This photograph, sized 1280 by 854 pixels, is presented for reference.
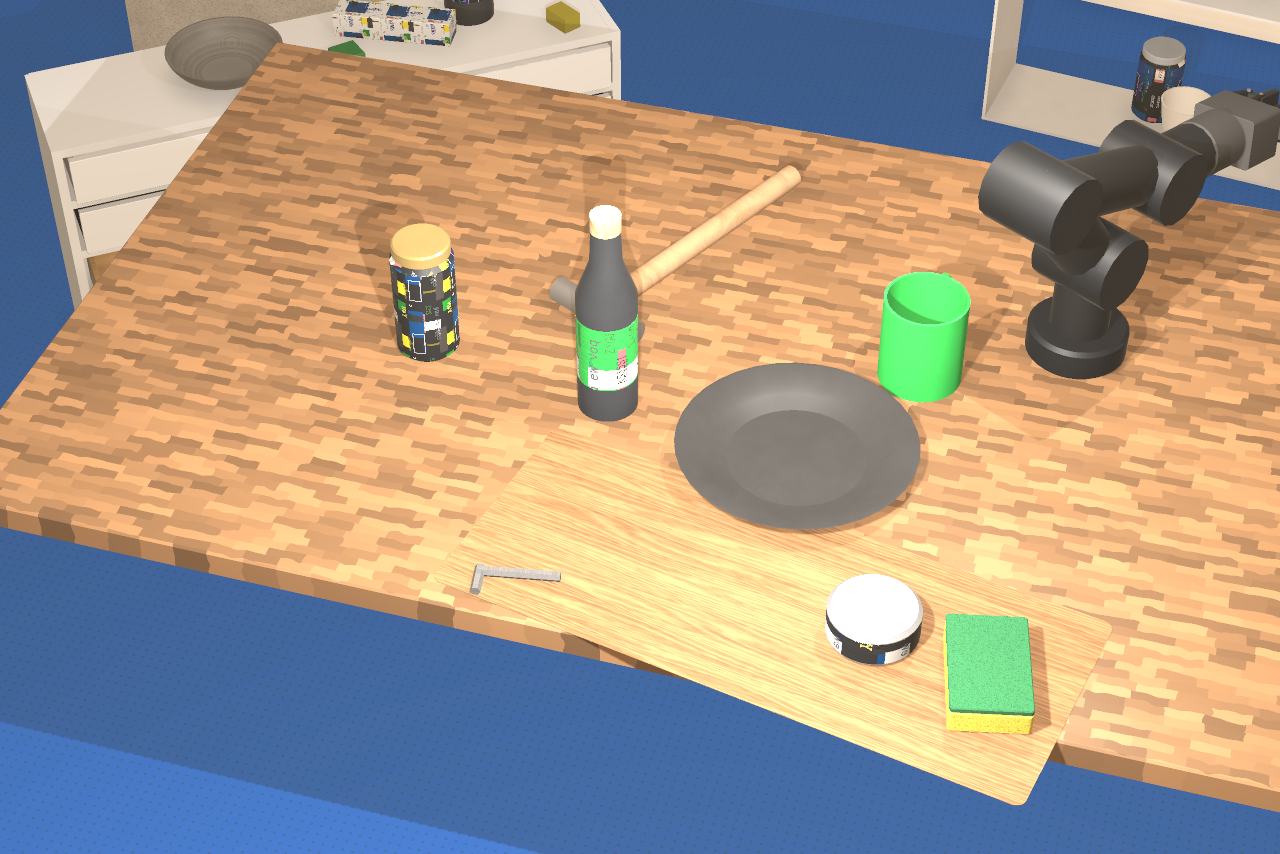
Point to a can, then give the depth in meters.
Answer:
(873, 619), 2.038 meters

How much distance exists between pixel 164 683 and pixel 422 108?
962mm

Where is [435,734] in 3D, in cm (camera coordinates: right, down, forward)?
(-27.4, 41.2, 311.4)

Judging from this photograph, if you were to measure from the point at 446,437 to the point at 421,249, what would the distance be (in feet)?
0.607

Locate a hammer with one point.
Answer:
(694, 239)

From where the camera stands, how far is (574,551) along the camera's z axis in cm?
215.0

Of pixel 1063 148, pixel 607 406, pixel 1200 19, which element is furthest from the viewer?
pixel 1200 19

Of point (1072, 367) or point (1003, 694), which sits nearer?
point (1003, 694)

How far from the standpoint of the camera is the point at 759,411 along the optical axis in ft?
7.496

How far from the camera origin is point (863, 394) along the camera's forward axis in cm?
228.5

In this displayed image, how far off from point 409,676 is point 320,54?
89.5cm

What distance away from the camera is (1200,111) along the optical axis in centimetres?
238.0

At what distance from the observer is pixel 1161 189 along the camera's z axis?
88.72 inches

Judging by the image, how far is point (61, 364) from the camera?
2349 mm

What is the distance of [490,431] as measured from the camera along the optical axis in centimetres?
227.3

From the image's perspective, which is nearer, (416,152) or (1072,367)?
(1072,367)

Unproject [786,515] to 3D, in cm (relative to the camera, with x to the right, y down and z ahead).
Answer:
(13.7, 8.3, 216.8)

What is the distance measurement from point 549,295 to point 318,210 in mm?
305

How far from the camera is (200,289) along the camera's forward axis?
7.997ft
